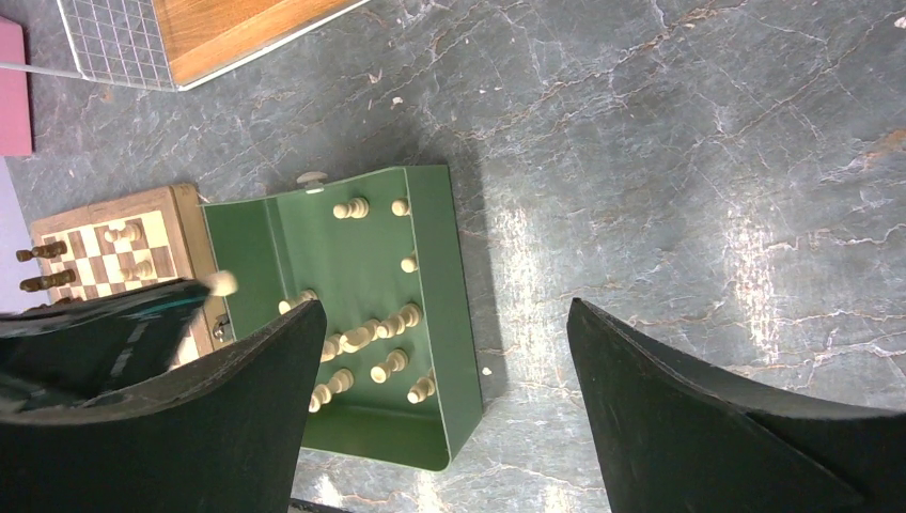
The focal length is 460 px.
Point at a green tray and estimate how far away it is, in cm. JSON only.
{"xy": [291, 250], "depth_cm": 39.7}
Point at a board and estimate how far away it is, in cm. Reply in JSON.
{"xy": [161, 208], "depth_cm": 42.7}
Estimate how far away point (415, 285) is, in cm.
34.7
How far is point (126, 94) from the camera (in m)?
0.455
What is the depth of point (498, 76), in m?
0.289
